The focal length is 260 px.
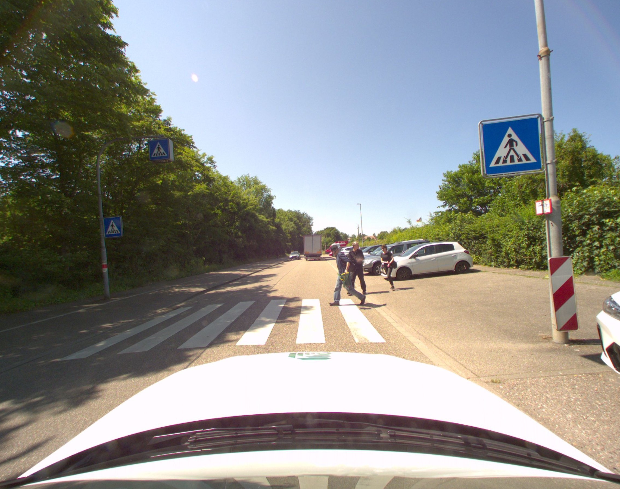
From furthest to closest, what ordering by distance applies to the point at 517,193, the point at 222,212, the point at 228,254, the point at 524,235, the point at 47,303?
the point at 222,212 > the point at 228,254 > the point at 517,193 > the point at 524,235 > the point at 47,303

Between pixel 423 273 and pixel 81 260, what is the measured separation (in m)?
14.2

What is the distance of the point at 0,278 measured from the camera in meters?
8.80

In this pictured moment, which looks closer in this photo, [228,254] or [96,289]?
[96,289]

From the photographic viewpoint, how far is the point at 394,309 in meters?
6.68

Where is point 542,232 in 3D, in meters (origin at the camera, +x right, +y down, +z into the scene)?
(8.35, -0.40, 9.66)

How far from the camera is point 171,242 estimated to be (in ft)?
67.4

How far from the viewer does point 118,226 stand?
9.95 meters

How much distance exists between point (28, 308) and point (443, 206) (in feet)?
106

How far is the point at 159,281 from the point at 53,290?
6270 millimetres

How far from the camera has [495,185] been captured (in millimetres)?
21467

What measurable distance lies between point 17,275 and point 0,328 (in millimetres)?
4616

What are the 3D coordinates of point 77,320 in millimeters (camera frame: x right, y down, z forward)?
(-6530, 2100, 7208)

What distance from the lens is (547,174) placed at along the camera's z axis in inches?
499

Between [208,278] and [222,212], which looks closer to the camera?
[208,278]

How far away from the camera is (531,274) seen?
9.16 meters

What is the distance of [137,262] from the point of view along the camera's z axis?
15.9 meters

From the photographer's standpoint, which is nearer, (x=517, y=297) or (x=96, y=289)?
(x=517, y=297)

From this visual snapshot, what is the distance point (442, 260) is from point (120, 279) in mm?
15765

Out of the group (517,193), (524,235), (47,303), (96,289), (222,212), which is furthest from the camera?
(222,212)

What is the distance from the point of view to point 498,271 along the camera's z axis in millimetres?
10548

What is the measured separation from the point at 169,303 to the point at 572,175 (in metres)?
18.5

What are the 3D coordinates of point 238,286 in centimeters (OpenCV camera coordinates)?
(-351, 206, 1274)
